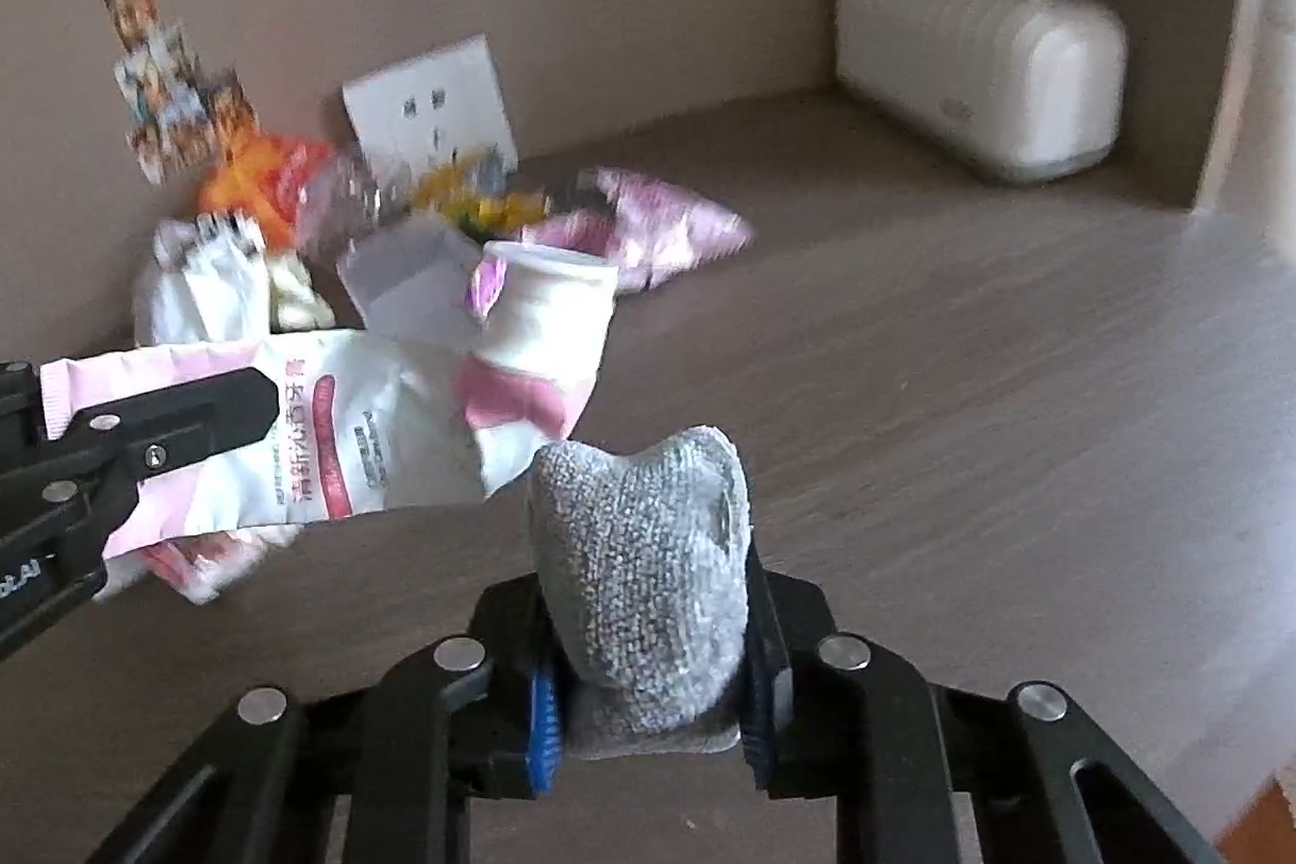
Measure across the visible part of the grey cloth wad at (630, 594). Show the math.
Real size: about 2.6 cm
Edges: (543, 600), (748, 586)
Apparent size = sqrt((748 - 543)^2 + (600 - 586)^2) = 205 px
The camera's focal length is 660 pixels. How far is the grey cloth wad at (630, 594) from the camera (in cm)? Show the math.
Depth = focal length * real size / apparent size = 660 * 2.6 / 205 = 8.4 cm
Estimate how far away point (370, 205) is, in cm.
30.2
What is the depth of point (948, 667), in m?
0.144
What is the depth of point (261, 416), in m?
0.141
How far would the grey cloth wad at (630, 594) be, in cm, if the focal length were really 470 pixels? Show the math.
Depth = focal length * real size / apparent size = 470 * 2.6 / 205 = 6.0 cm
